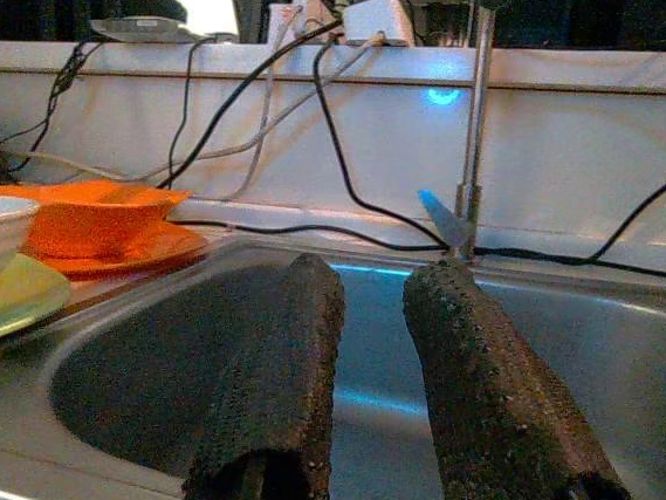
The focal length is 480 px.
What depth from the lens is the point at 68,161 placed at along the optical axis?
68.1cm

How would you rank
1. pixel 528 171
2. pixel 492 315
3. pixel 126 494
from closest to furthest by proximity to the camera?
pixel 492 315 < pixel 126 494 < pixel 528 171

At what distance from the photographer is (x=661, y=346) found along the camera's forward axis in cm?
40.7

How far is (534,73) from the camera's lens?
18.97 inches

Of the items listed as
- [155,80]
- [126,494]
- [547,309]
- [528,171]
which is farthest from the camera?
[155,80]

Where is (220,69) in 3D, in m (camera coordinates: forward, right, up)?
(0.581, -0.140, 0.225)

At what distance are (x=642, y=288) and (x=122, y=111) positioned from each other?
2.172 feet

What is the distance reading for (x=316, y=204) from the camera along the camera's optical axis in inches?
23.69

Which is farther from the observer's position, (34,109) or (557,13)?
(34,109)

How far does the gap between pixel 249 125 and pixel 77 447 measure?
0.46 metres

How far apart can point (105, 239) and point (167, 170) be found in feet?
0.71

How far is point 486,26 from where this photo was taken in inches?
17.75

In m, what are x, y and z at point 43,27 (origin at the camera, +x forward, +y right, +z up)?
(0.722, -0.444, 0.342)

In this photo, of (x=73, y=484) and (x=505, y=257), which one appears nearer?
(x=73, y=484)

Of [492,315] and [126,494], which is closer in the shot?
[492,315]

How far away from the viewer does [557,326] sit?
1.497 ft

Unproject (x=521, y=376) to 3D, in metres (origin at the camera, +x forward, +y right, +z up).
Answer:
(0.065, 0.026, -0.018)

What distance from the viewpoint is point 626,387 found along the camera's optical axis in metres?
0.43

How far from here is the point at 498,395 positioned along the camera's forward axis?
0.210 ft

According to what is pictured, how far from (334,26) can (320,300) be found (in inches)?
21.06

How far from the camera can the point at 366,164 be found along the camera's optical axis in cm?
56.7

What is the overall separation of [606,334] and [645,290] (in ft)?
0.21

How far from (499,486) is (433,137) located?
0.51 metres
